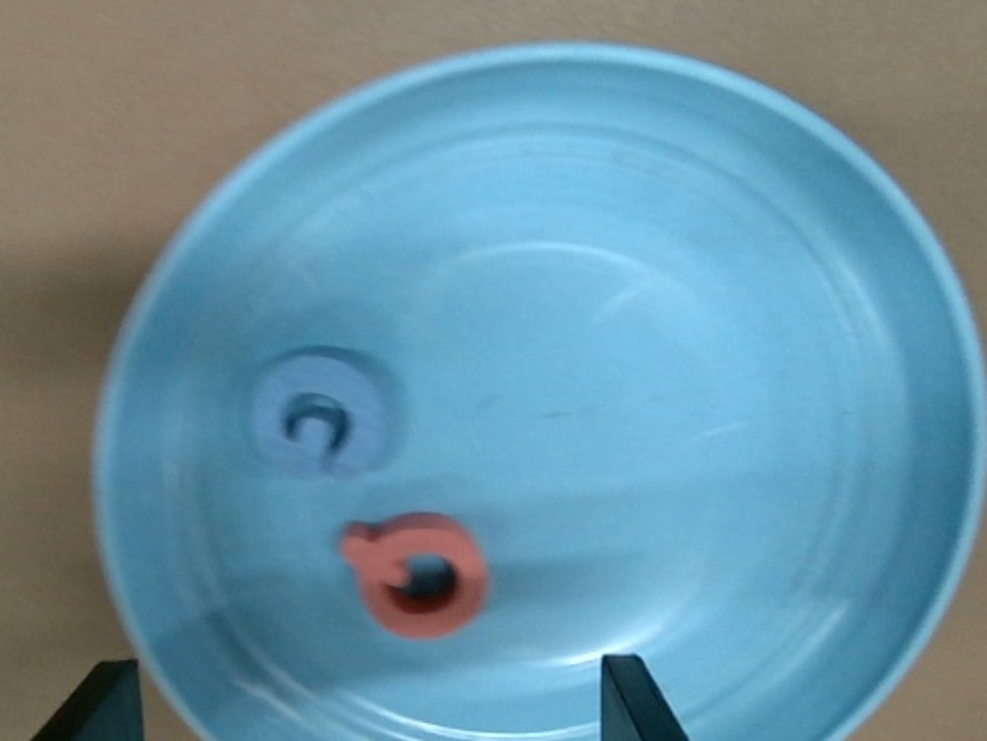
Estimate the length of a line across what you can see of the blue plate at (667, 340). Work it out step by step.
Real span ~ 19.2 cm
Opposite edges: (117, 605), (957, 287)
Span in the image = sqrt((957 - 117)**2 + (605 - 287)**2) = 898 px
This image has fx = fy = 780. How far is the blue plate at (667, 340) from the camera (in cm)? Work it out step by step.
Depth = focal length * real span / span in the image = 780 * 19.2 / 898 = 16.7 cm
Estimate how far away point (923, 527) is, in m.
0.183
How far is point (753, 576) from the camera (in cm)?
20.1
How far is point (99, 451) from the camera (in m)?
0.163
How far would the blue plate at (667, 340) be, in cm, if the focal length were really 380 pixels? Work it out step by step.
Depth = focal length * real span / span in the image = 380 * 19.2 / 898 = 8.1 cm
